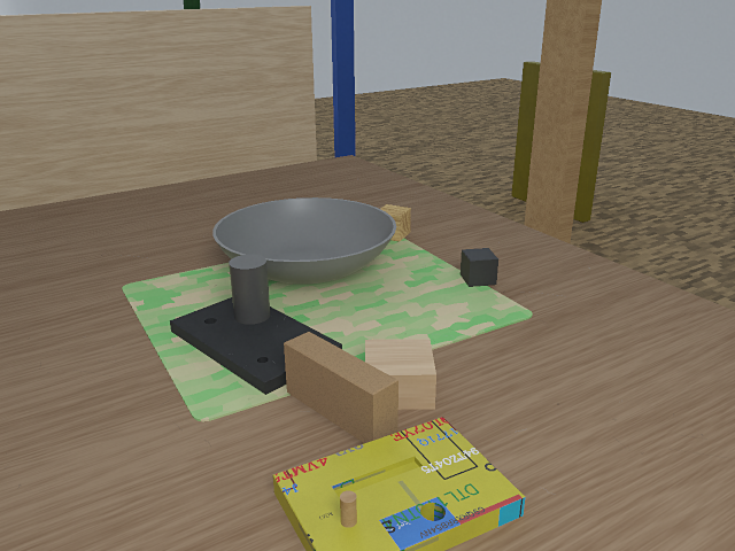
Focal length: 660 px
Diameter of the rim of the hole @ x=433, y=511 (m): 0.013 m
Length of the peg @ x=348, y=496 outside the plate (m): 0.016 m
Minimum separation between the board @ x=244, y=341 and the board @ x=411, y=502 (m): 0.092 m
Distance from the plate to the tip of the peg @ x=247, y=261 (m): 0.049 m
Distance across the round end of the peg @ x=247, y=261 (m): 0.029 m
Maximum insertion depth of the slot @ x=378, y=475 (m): 0.004 m
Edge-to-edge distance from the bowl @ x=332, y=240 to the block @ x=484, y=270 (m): 0.065 m
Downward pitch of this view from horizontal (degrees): 25 degrees
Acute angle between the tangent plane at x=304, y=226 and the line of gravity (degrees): 48 degrees
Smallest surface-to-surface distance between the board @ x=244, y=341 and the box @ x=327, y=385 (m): 0.009 m
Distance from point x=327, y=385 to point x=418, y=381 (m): 0.061 m
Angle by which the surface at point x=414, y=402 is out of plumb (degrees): 0 degrees
